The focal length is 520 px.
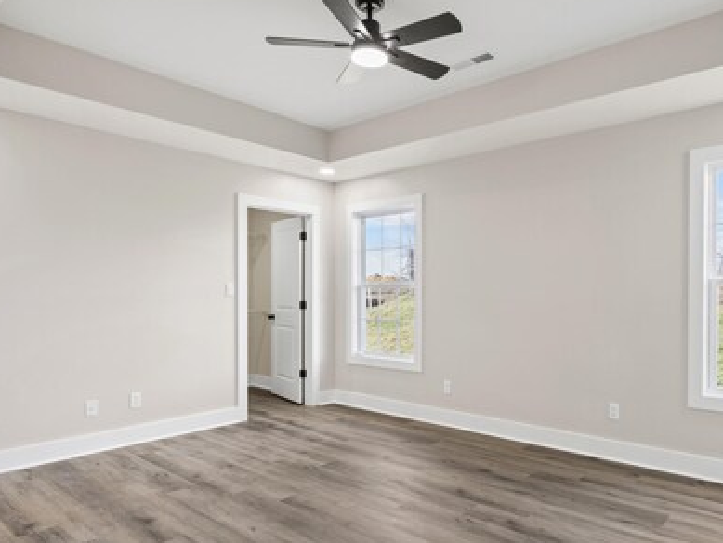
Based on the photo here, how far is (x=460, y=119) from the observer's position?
425 centimetres

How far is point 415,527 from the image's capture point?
9.12 ft

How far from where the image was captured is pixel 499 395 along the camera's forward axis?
4.53 meters

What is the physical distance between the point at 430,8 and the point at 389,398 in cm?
379

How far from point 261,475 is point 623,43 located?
385 cm

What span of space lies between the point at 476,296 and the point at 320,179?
2.42 m

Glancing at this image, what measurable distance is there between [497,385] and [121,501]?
2.99m

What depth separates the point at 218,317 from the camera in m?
5.26

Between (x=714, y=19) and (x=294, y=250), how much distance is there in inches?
180

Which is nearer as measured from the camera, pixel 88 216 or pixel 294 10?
pixel 294 10

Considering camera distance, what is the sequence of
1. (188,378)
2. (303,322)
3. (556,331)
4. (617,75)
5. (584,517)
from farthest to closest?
(303,322)
(188,378)
(556,331)
(617,75)
(584,517)

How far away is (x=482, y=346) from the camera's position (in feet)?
15.4

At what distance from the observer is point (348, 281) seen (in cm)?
606

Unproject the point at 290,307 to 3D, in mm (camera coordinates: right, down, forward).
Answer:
(-802, 445, 6295)

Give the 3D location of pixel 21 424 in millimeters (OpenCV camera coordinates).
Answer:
(-2484, 1151, 4129)

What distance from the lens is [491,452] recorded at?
4.03 meters

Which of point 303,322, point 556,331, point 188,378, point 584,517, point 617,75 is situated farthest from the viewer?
point 303,322

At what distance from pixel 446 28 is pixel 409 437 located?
10.9 feet

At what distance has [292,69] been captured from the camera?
406 cm

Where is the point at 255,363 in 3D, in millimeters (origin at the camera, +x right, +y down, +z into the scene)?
(-1438, 1308, 7434)

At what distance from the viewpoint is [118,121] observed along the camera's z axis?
4371 mm

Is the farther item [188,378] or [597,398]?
[188,378]
